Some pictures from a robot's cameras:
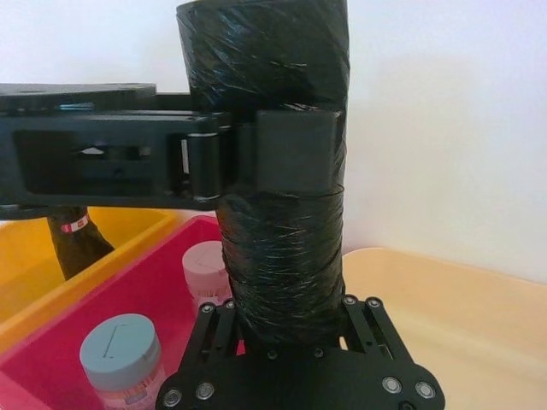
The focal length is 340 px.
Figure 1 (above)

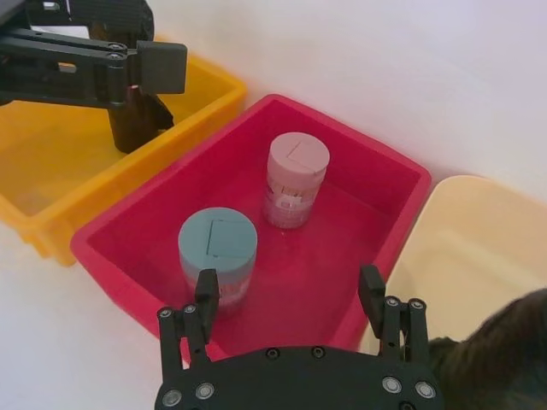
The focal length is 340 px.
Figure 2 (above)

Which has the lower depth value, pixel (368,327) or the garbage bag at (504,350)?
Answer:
The garbage bag at (504,350).
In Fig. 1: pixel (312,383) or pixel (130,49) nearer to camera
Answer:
Pixel (312,383).
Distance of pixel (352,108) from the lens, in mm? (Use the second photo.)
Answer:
326 mm.
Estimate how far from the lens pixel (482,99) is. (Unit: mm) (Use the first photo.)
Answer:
244 mm.
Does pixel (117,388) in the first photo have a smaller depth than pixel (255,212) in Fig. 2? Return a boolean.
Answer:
True
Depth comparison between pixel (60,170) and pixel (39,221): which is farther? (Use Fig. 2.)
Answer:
Pixel (60,170).
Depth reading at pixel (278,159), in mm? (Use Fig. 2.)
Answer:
268 mm.
